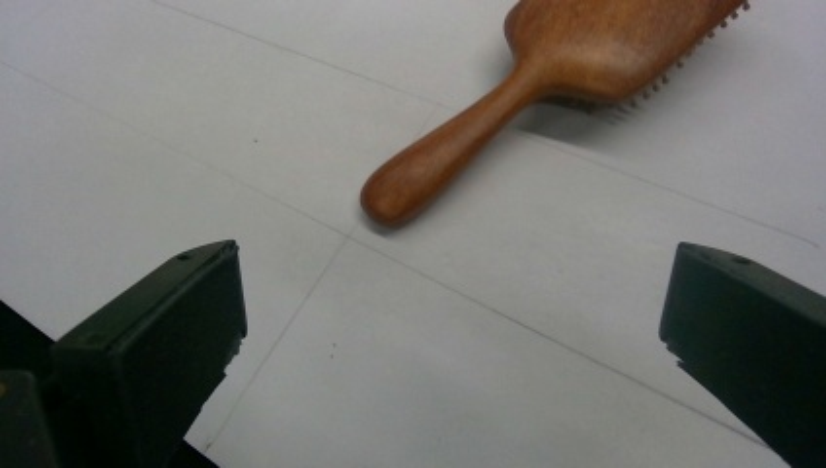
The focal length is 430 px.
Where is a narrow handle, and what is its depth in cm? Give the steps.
Location: (413, 176)
Opposite edges: (368, 215), (530, 81)
Apparent size = sqrt((530 - 368)^2 + (215 - 81)^2) = 210 px
Actual size ≈ 10.0 cm
Distance from the camera = focal length * actual size / apparent size = 430 * 10.0 / 210 = 20.5 cm
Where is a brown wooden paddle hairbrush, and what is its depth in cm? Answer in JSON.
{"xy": [595, 47], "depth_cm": 19.6}
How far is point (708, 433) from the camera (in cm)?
15.9
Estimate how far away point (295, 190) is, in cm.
22.2
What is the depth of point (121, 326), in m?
0.06
